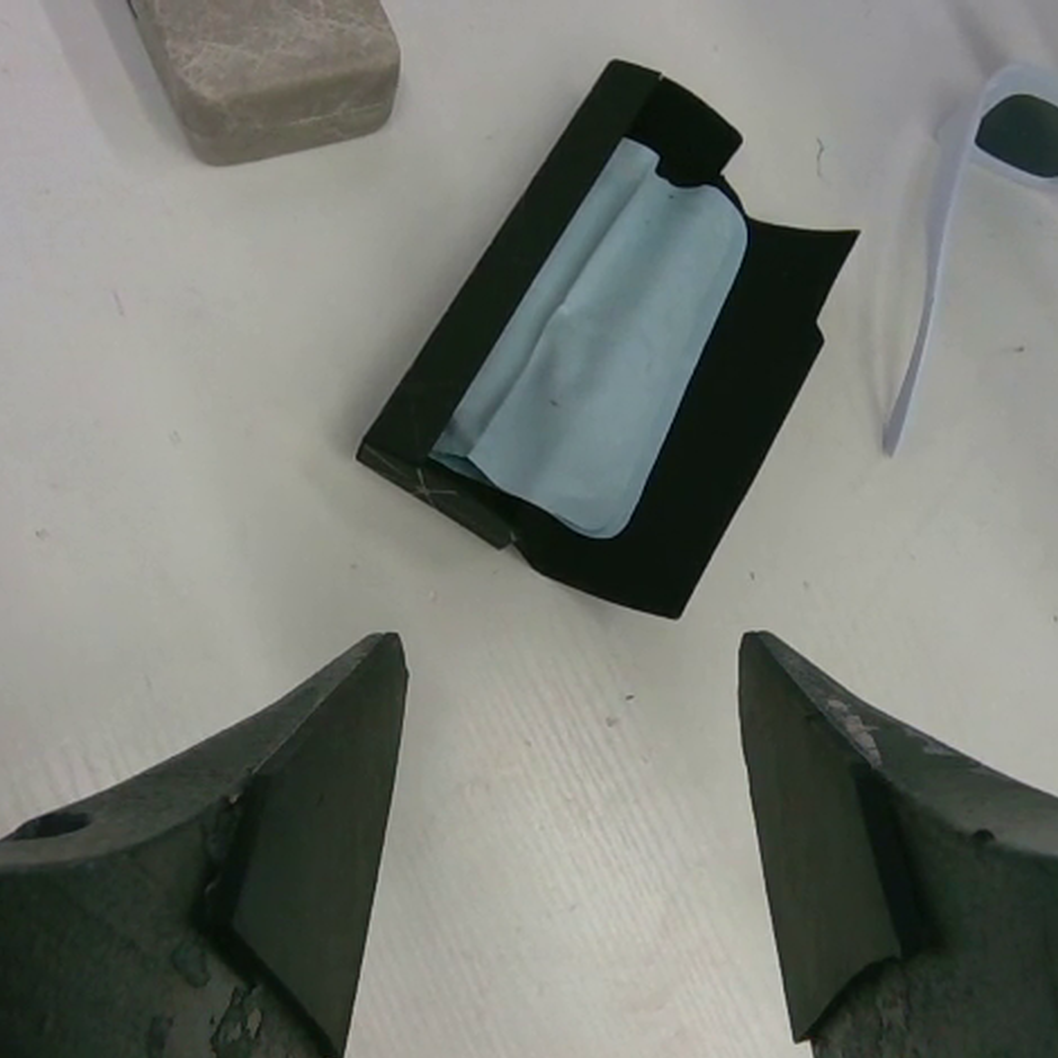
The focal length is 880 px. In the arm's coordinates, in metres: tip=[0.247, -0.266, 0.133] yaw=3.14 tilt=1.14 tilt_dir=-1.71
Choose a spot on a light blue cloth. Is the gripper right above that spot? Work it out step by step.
Light blue cloth: pixel (604, 341)
Going straight down, the gripper lands at: (456, 698)
Offset right in the picture ~ 0.044 m
Offset up in the picture ~ 0.114 m
Picture right, in the arm's axes = (cos(yaw), sin(yaw)) = (cos(3.14), sin(3.14)) = (-1.000, 0.002)
Picture up, in the arm's axes = (-sin(yaw), cos(yaw)) = (-0.002, -1.000)
Move = offset right * picture right + offset up * picture up = 0.044 * (-1.000, 0.002) + 0.114 * (-0.002, -1.000) = (-0.044, -0.114) m
Target = tip + move = (0.247, -0.266) + (-0.044, -0.114) = (0.203, -0.380) m
Distance to move = sqrt((-0.044)**2 + (-0.114)**2) = 0.122 m
Lined up (within 0.02 m)? 0.122 >= 0.02, so no
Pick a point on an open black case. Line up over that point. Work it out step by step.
Open black case: pixel (748, 383)
Going straight down, the gripper lands at: (456, 698)
Offset right in the picture ~ 0.088 m
Offset up in the picture ~ 0.099 m
Picture right, in the arm's axes = (cos(yaw), sin(yaw)) = (cos(3.14), sin(3.14)) = (-1.000, 0.002)
Picture up, in the arm's axes = (-sin(yaw), cos(yaw)) = (-0.002, -1.000)
Move = offset right * picture right + offset up * picture up = 0.088 * (-1.000, 0.002) + 0.099 * (-0.002, -1.000) = (-0.088, -0.099) m
Target = tip + move = (0.247, -0.266) + (-0.088, -0.099) = (0.159, -0.365) m
Distance to move = sqrt((-0.088)**2 + (-0.099)**2) = 0.132 m
Lined up before the move (within 0.02 m)? 0.132 >= 0.02, so no
